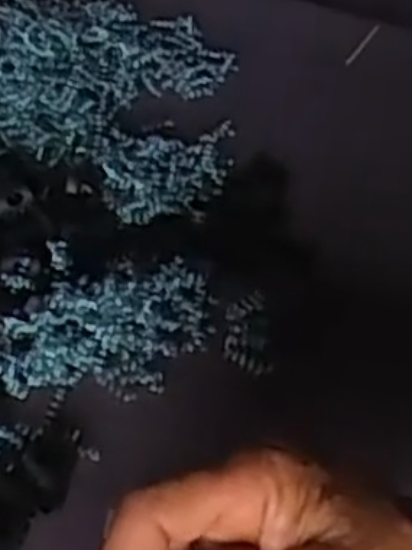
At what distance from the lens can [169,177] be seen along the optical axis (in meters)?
0.56

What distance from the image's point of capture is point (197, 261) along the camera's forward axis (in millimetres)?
517

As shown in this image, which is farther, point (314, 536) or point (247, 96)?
point (247, 96)

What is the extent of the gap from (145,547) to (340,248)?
0.28m

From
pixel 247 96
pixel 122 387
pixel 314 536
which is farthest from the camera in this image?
pixel 247 96

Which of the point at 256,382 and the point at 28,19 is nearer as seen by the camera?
the point at 256,382

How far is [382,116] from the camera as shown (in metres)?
0.66

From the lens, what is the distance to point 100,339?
1.589 ft

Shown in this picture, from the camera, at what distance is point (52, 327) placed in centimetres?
48.0

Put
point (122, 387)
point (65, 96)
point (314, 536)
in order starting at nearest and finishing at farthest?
point (314, 536) < point (122, 387) < point (65, 96)

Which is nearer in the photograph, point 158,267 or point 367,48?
point 158,267

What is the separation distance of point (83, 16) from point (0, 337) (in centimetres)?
25.8

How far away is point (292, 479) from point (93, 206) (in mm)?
245

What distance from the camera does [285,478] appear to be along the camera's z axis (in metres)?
0.32

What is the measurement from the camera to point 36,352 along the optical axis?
1.562 feet

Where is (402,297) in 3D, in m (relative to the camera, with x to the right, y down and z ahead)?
(0.099, 0.010, 0.537)

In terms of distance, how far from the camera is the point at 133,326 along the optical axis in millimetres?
490

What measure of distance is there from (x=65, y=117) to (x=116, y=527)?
1.019ft

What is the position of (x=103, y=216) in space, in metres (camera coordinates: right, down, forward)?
(-0.053, -0.030, 0.526)

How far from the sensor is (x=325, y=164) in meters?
0.68

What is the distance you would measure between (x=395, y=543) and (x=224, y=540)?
0.05m

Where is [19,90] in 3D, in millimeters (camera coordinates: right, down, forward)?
(-109, -108, 584)

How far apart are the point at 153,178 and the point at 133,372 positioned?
12.0cm
